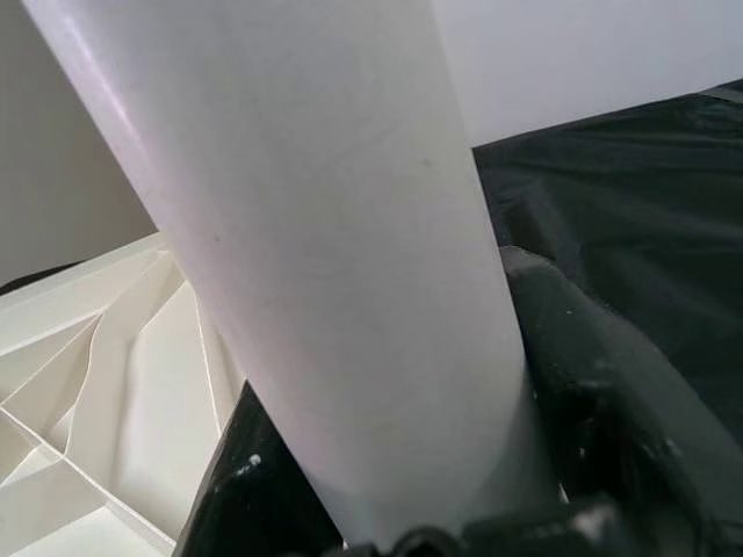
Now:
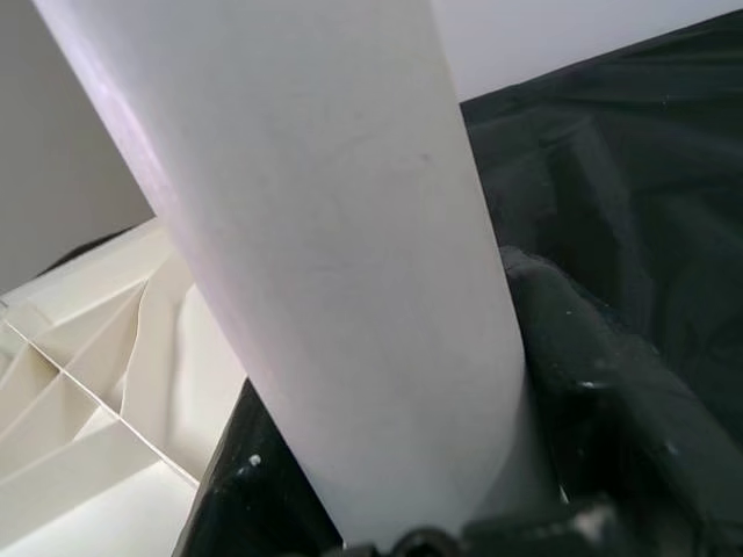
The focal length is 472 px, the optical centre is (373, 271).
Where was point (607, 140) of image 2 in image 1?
[557, 201]
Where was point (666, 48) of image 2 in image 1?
[603, 126]
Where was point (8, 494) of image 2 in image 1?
out of view
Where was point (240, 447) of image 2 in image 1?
on the gripper
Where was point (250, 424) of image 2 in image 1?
on the gripper
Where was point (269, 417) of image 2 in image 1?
on the gripper
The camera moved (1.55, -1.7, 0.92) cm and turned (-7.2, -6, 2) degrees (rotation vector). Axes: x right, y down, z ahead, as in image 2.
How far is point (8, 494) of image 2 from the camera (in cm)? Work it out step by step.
Match in image 1: out of view, so can't triangulate
Depth by eye ≈ 23.8 cm
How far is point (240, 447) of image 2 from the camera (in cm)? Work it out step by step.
Match in image 1: it moves with the camera, so can't triangulate
Depth by eye ≈ 6.0 cm
